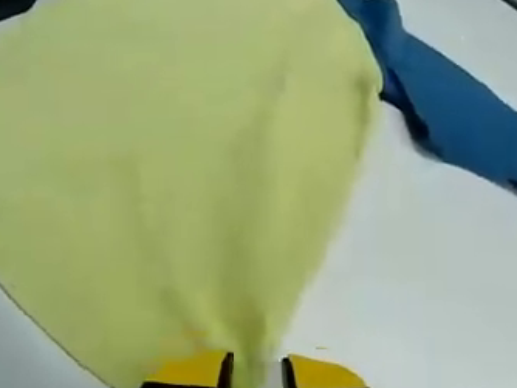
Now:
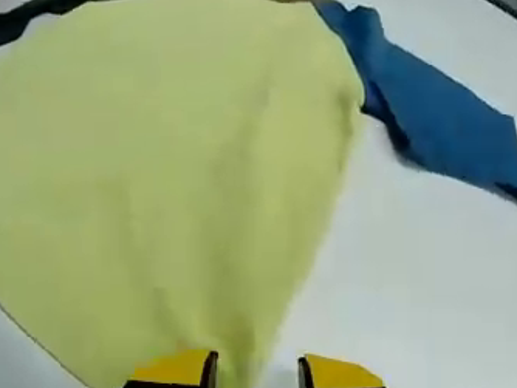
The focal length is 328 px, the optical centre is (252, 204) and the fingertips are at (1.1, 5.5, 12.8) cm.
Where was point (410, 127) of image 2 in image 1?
[428, 117]
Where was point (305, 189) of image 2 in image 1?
[321, 175]
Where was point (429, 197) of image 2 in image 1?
[444, 189]
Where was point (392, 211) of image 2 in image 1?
[408, 200]
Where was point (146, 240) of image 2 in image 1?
[157, 221]
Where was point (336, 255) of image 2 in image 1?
[351, 244]
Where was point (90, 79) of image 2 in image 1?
[101, 52]
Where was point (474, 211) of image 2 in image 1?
[487, 206]
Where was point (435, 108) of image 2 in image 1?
[452, 101]
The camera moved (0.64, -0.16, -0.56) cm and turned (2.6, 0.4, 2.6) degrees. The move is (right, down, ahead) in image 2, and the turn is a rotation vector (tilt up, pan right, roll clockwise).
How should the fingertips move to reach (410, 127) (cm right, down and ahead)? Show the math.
In image 1: (428, 117)
Lens distortion: too large to triangulate
Estimated depth ~ 21.1 cm
Right of the camera ~ 11.4 cm
Down from the camera ~ -5.5 cm
From the fingertips = (right, down, depth) - fingertips = (11.4, -5.5, 21.1) - (1.1, 5.5, 12.8) = (10.3, -11.0, 8.3) cm
If I closed now, would that point be between the fingertips? no
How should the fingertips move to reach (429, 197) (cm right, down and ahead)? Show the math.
In image 1: (444, 189)
Lens distortion: too large to triangulate
Estimated depth ~ 19.0 cm
Right of the camera ~ 11.5 cm
Down from the camera ~ -0.5 cm
From the fingertips = (right, down, depth) - fingertips = (11.5, -0.5, 19.0) - (1.1, 5.5, 12.8) = (10.4, -6.0, 6.2) cm
If I closed now, would that point be between the fingertips? no
